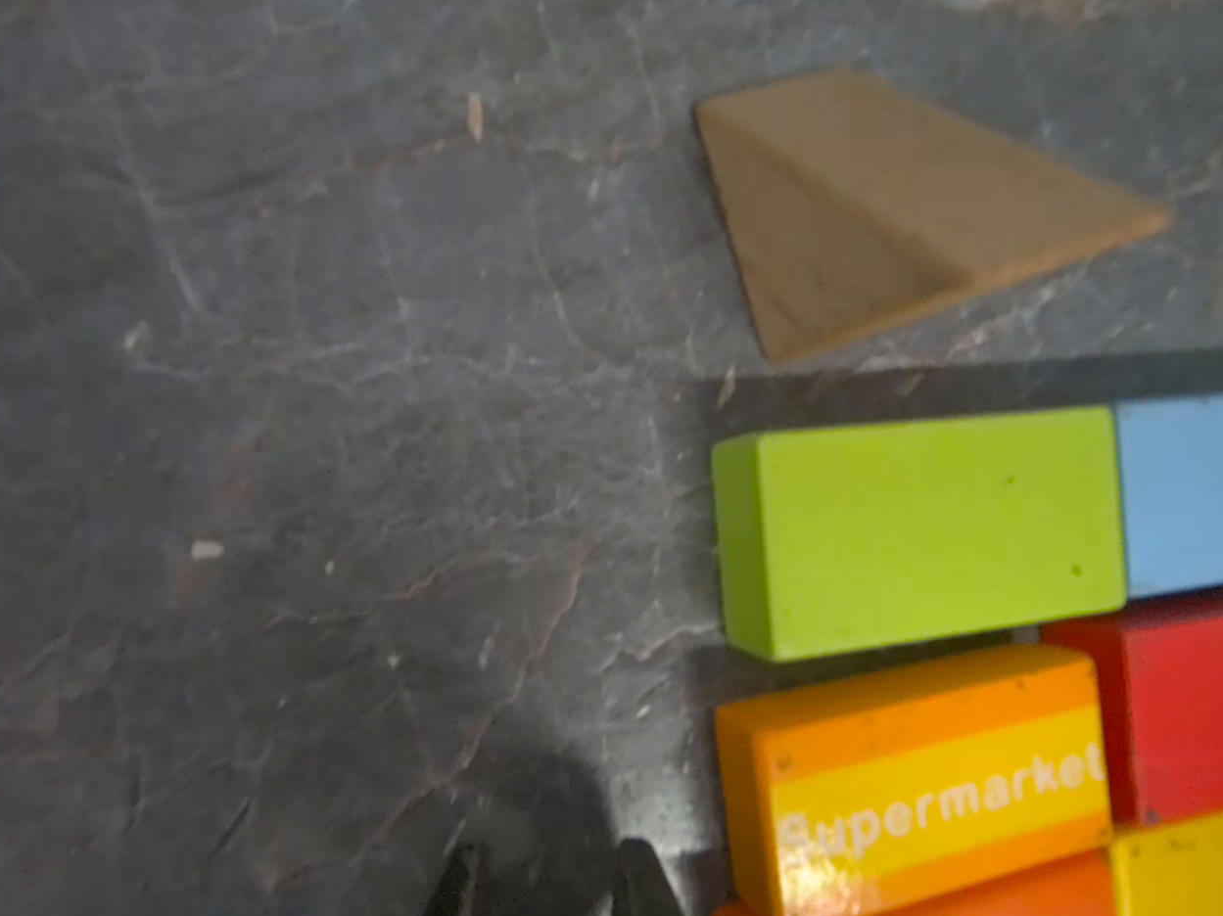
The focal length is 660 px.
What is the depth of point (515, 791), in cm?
9.8
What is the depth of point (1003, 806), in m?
0.10
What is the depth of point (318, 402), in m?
0.09
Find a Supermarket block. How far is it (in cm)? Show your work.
Pixel: (912, 780)
Edge pixels: (728, 828), (1100, 748)
Apparent size = √((1100 - 728)² + (828 - 748)²) = 381 px
True size ≈ 6.0 cm
Distance = focal length × true size / apparent size = 660 × 6.0 / 381 = 10.4 cm
